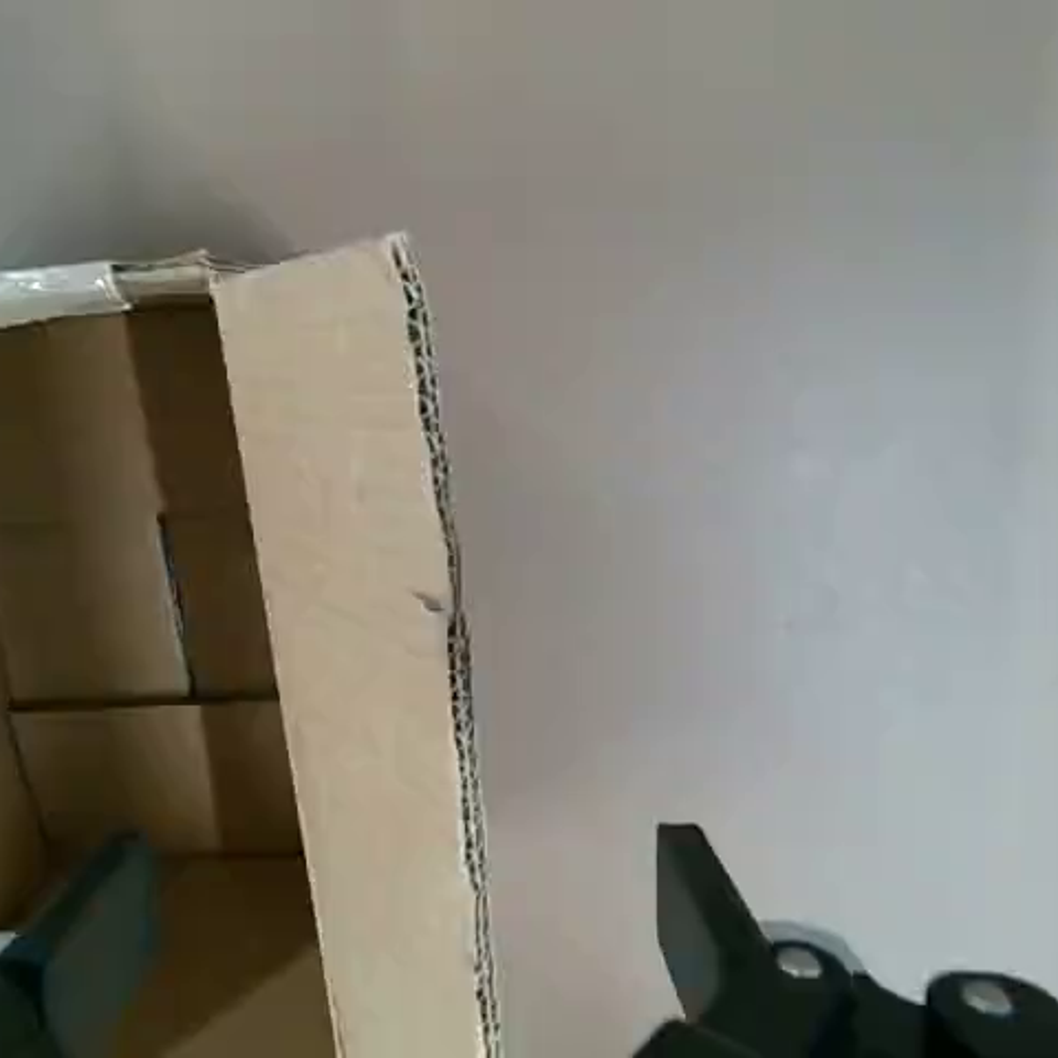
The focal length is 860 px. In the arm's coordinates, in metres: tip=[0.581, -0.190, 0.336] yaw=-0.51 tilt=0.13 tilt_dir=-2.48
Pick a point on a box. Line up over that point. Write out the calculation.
Box: at (106, 567)
Where the gripper would land: (432, 726)
Offset right in the image ≈ -0.212 m
Offset up in the image ≈ -0.043 m, ignoring height (the point only appears above the landing spot because of the viewpoint)
Image right, in the arm's axes = (cos(yaw), sin(yaw)) = (cos(-0.51), sin(-0.51)) = (0.873, -0.488)
Image up, in the arm's axes = (-sin(yaw), cos(yaw)) = (0.488, 0.873)
Move = offset right · image right + offset up · image up = -0.212 · (0.873, -0.488) + (-0.043) · (0.488, 0.873) = (-0.206, 0.066) m
New position = tip + move = (0.581, -0.190) + (-0.206, 0.066) = (0.375, -0.124) m
Length of the move = √((-0.206)² + 0.066²) = 0.216 m
Lined up before moving (within 0.02 m)? 0.216 ≥ 0.02, so no
